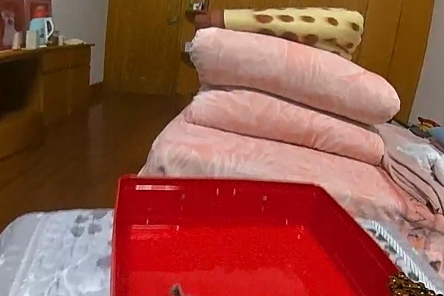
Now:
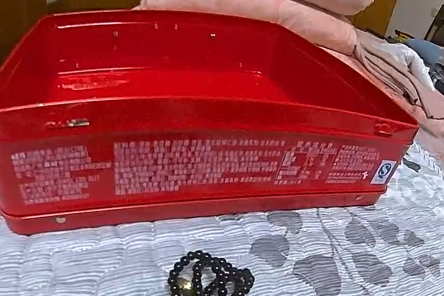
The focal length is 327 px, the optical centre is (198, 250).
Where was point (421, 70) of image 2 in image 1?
[443, 171]
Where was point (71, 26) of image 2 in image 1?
[147, 189]
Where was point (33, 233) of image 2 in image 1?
out of view
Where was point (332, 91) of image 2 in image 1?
[362, 261]
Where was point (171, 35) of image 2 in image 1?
[230, 199]
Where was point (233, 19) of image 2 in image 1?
[282, 183]
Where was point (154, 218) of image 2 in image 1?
out of view
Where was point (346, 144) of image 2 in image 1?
out of view
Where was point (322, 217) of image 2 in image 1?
out of view
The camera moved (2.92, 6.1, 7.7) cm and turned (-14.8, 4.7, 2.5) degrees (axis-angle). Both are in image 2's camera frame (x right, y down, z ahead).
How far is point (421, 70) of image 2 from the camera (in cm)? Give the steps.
Same point in image 1: (443, 171)
Lens distortion: too large to triangulate
Depth ≈ 79.2 cm
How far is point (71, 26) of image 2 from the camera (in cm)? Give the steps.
Same point in image 1: (147, 189)
Lens distortion: too large to triangulate
Depth ≈ 24.3 cm
